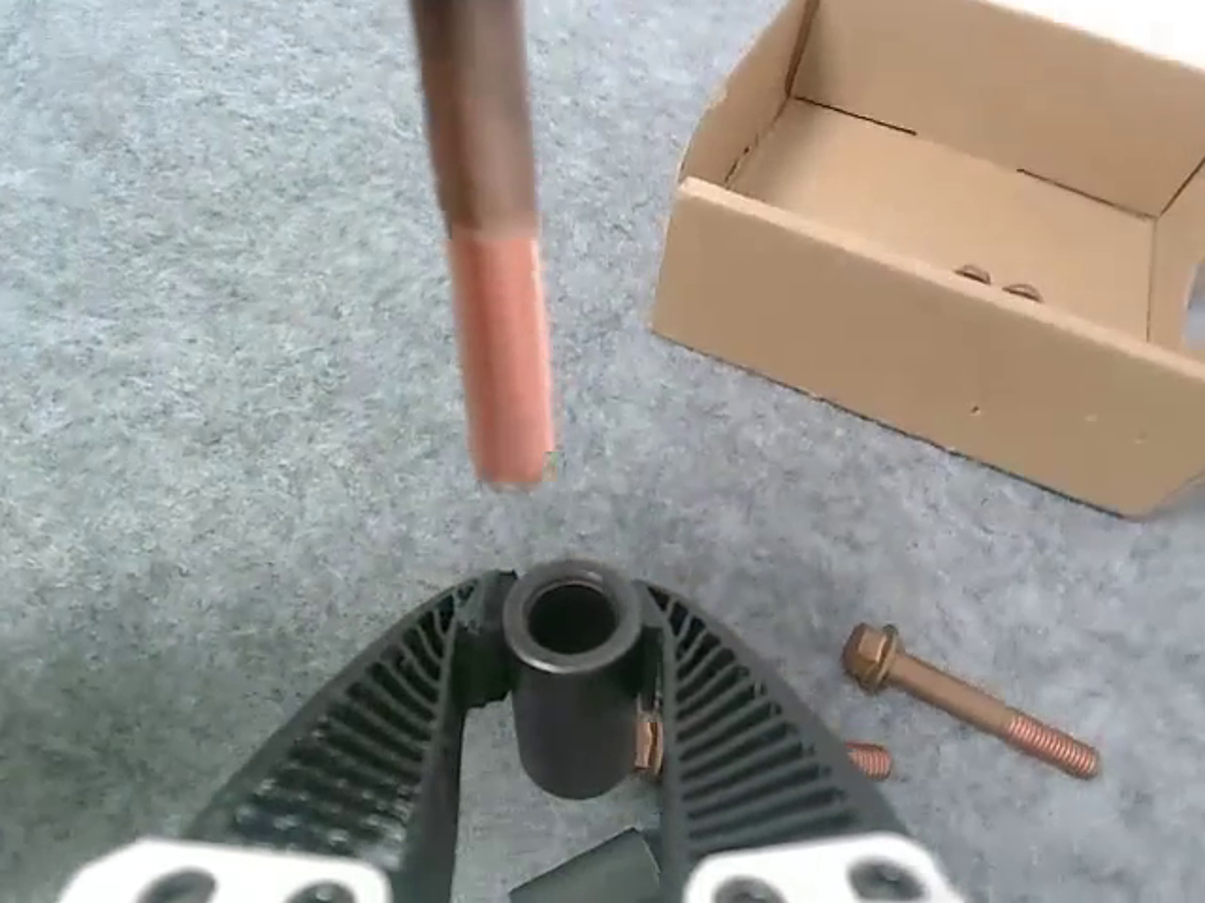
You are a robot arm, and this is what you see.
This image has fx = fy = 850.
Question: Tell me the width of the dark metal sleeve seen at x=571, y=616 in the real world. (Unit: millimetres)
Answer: 17 mm

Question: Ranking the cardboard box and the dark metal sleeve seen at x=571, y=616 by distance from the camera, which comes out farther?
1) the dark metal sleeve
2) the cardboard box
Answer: 2

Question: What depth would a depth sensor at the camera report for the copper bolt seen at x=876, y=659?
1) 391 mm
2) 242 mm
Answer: 2

